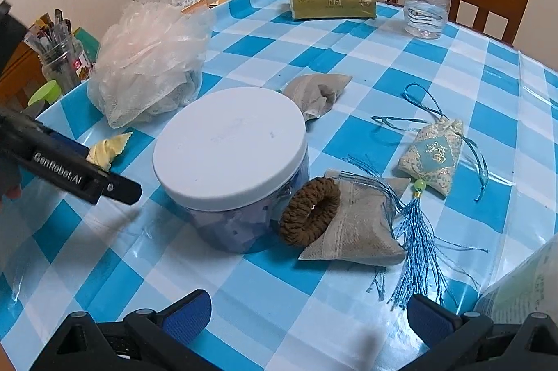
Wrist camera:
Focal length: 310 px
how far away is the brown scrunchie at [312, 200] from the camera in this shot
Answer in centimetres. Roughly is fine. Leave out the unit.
18
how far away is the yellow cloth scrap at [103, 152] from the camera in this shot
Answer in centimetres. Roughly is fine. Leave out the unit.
22
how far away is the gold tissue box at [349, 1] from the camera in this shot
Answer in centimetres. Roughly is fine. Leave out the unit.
37
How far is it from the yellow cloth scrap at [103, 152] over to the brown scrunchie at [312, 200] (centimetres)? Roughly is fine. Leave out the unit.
20
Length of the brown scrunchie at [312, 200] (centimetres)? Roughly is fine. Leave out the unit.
5
